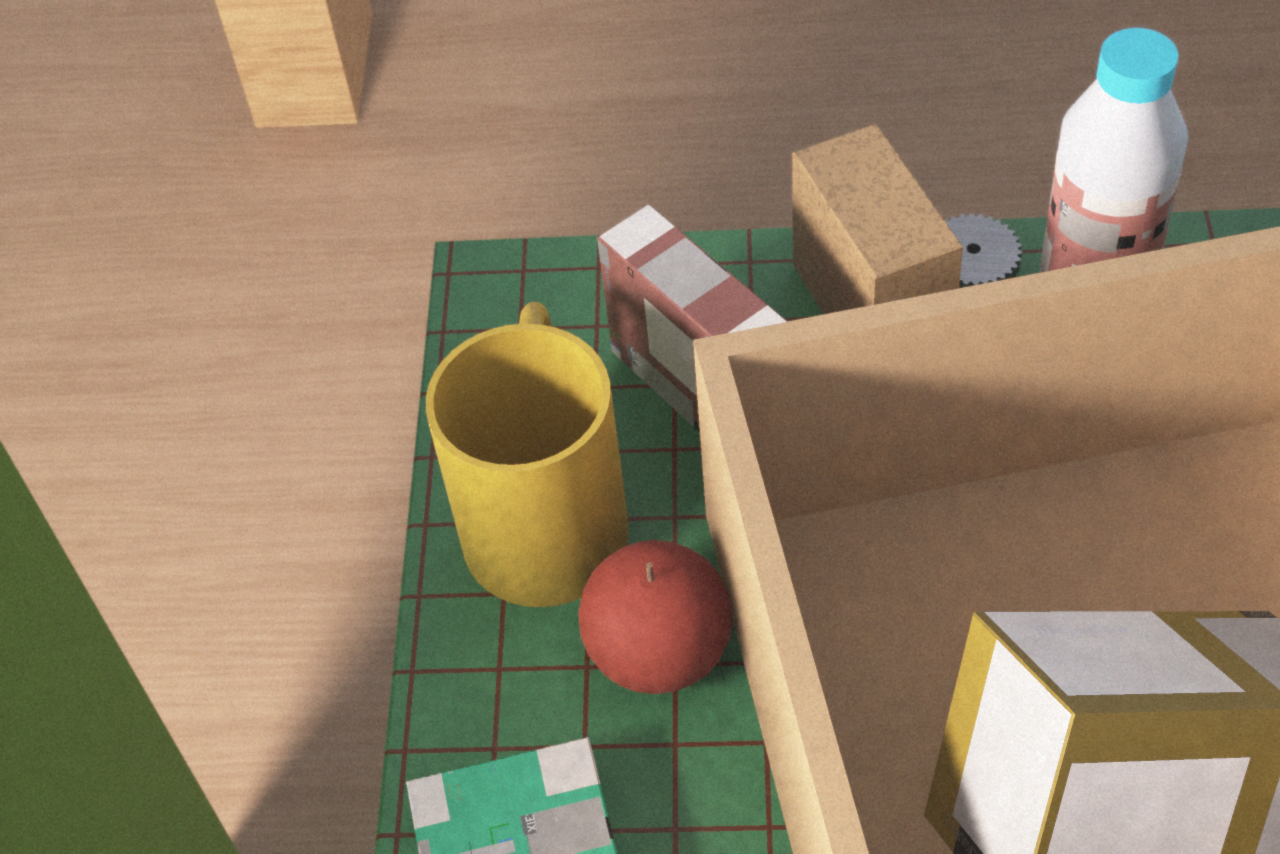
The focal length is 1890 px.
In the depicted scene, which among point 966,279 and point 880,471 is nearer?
point 880,471

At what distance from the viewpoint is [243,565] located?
1705 mm

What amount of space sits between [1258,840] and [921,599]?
0.197 m

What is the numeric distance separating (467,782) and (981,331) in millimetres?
260

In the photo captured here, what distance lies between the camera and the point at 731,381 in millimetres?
700

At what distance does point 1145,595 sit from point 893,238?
0.180 metres

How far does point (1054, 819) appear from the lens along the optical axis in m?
0.576

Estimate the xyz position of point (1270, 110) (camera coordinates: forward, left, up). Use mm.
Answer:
(1953, -651, 327)

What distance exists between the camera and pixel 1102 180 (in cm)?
78.1

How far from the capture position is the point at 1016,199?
1.903m

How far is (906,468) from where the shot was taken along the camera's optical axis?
2.590 feet

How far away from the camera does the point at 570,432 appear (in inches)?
31.52

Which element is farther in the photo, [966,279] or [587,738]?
[966,279]

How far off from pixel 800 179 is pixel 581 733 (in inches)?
10.30

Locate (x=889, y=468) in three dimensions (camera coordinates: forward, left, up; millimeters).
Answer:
(787, -104, -17)

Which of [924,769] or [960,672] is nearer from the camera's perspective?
[960,672]

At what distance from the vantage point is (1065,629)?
617 millimetres
